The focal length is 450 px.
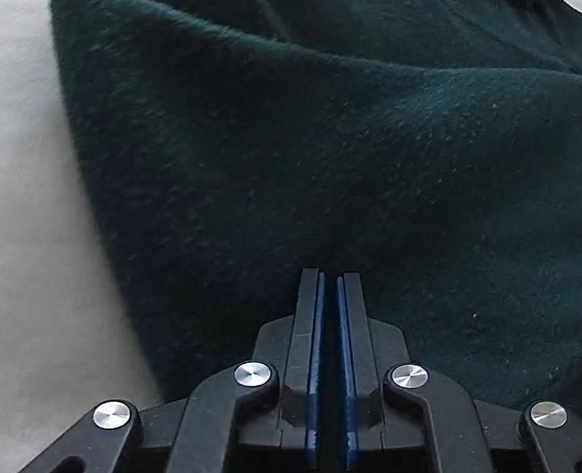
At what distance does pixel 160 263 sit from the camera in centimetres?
12.0

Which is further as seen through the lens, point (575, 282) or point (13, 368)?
point (575, 282)

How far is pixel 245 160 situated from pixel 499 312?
0.330 feet

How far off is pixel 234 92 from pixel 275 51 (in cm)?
2.1

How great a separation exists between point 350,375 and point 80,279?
7.7 centimetres

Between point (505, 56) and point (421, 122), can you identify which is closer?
point (421, 122)

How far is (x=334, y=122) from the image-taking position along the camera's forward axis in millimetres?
142

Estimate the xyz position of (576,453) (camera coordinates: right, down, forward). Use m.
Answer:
(0.044, 0.037, 0.056)

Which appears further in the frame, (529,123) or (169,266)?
(529,123)

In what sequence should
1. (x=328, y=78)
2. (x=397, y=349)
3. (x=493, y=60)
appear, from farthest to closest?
(x=493, y=60)
(x=328, y=78)
(x=397, y=349)

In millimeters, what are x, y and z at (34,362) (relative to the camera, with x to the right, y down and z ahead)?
(-68, 35, 103)

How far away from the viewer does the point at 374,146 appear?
14.3 cm

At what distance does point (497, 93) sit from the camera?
17.2 centimetres

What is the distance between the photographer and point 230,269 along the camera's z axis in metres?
0.12

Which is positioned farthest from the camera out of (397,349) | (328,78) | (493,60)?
(493,60)

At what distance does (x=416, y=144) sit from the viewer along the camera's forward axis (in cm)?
14.8

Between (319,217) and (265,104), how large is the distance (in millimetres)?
39

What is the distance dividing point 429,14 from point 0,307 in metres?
0.22

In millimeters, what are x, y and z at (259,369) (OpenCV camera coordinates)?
(-6, 26, 85)

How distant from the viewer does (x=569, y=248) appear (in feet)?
0.57

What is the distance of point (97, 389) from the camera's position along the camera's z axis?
10.8 cm

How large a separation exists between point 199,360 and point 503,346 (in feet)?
0.33

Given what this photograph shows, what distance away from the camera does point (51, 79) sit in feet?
0.41
